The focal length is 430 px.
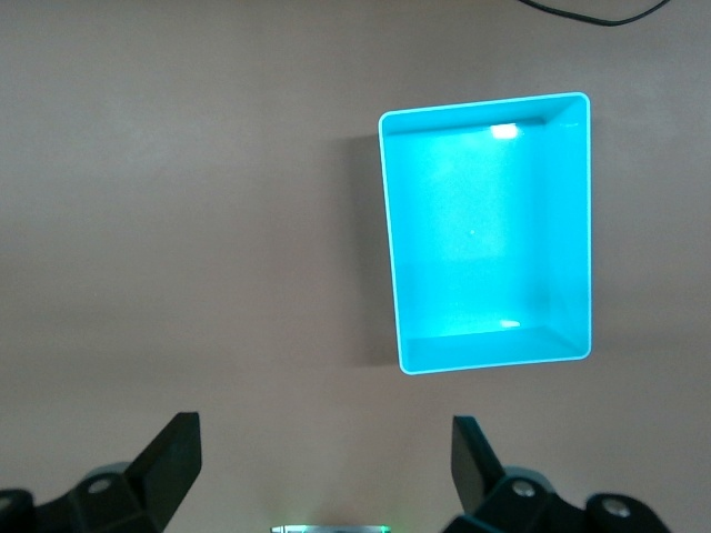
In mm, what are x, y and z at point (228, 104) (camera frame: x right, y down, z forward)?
(-177, -223, 584)

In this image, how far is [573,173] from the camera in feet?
1.662

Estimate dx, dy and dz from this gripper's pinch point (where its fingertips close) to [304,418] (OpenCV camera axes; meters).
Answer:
(-0.071, 0.171, 0.496)

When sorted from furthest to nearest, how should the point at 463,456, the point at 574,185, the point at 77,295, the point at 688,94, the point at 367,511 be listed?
1. the point at 367,511
2. the point at 77,295
3. the point at 688,94
4. the point at 574,185
5. the point at 463,456

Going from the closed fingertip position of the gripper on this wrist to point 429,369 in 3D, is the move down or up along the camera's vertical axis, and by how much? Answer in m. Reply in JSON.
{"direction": "down", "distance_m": 0.064}

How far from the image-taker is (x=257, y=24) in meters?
0.565

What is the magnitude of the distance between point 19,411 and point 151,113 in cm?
51.1

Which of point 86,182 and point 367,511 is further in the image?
point 367,511

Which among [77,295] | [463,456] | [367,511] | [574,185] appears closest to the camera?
[463,456]

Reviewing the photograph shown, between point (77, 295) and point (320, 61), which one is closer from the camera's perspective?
point (320, 61)

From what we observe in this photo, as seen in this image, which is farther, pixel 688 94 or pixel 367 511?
pixel 367 511

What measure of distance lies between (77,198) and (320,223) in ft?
1.154

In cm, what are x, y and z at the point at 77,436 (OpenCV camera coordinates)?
(-44.6, 26.8, 67.6)

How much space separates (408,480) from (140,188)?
1.956 ft

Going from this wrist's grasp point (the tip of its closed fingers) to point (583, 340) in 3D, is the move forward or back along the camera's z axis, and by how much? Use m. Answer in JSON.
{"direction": "forward", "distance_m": 0.358}

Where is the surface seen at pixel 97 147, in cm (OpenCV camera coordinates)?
(-36.6, -17.0, 59.8)

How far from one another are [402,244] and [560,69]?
312 millimetres

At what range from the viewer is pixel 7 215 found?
24.33 inches

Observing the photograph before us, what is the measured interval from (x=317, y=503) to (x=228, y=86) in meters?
0.643

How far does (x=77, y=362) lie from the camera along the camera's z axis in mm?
654

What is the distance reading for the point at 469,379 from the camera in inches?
25.28

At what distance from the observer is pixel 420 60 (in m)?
0.568

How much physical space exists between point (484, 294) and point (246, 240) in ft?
1.148

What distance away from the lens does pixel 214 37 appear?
0.569 metres

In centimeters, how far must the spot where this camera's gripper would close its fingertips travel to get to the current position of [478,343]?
45.9

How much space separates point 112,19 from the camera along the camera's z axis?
1.865 feet

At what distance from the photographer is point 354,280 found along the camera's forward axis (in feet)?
2.038
